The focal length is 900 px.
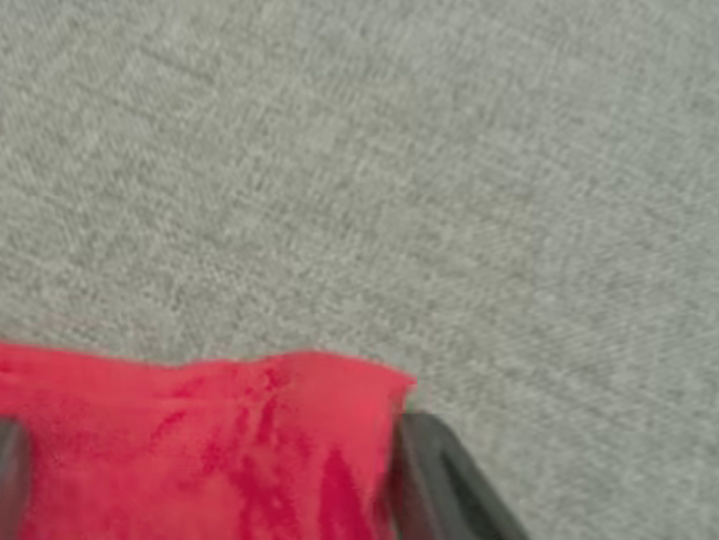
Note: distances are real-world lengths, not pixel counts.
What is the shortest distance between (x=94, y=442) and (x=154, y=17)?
0.218ft

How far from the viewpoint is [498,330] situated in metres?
0.130

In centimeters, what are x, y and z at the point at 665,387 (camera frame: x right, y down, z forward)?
(4.1, 1.7, 13.5)

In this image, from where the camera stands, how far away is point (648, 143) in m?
0.156

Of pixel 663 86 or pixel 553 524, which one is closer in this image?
pixel 553 524

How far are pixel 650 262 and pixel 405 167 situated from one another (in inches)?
1.53

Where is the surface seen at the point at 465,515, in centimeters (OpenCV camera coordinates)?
(1.0, 2.5, 9.3)

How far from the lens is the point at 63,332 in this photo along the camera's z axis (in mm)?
109

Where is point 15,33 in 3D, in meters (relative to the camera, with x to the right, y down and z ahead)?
(-0.049, -0.034, 0.126)

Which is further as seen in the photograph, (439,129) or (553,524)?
(439,129)

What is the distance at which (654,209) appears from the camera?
0.492 feet

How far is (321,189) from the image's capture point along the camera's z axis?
131 millimetres

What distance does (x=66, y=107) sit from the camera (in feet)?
0.405

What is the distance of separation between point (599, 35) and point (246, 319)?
83mm

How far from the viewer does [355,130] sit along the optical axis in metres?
0.138

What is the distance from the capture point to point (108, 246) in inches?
4.57

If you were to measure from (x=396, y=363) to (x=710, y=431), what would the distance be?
46 millimetres

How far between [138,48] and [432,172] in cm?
4.7

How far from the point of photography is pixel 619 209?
0.148 m

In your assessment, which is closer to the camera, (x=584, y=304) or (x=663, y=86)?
(x=584, y=304)

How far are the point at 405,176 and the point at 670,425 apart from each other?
5.0cm
